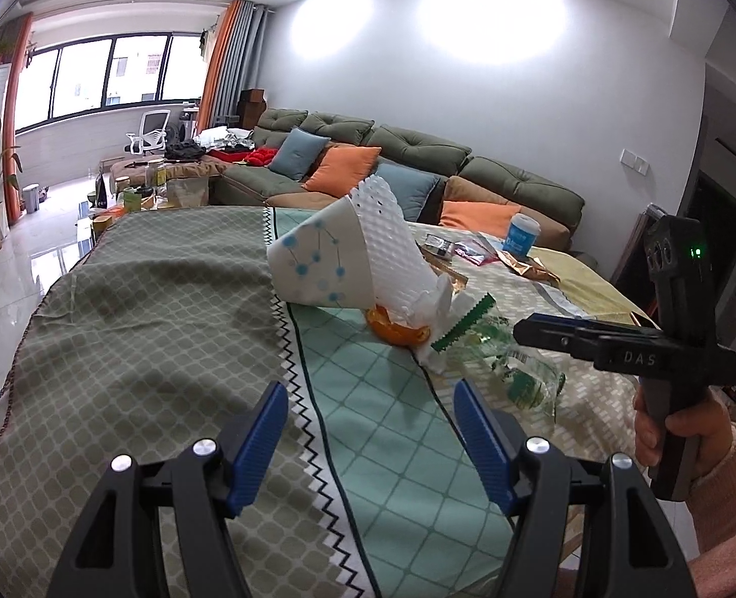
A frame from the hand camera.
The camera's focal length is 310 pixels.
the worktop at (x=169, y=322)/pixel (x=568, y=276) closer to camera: the worktop at (x=169, y=322)
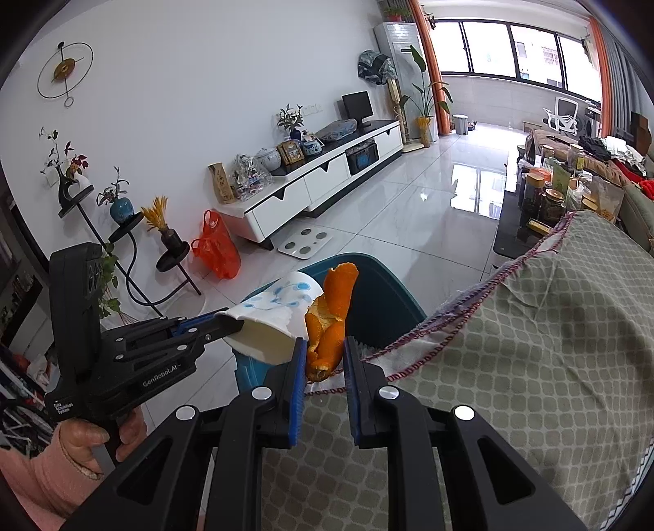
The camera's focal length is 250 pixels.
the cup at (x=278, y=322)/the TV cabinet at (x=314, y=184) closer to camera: the cup
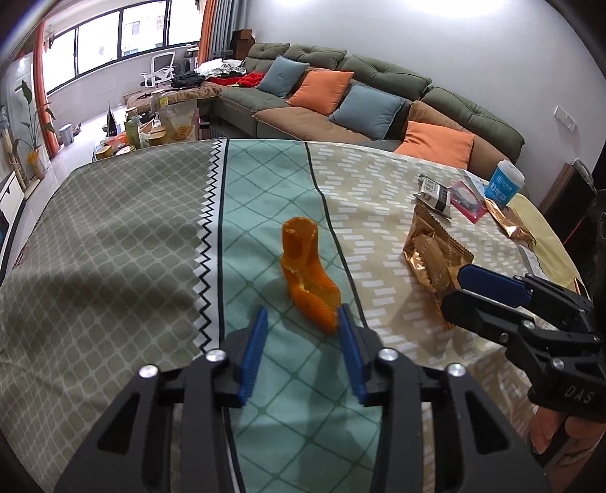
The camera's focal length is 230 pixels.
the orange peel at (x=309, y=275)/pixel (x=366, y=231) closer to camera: the orange peel at (x=309, y=275)
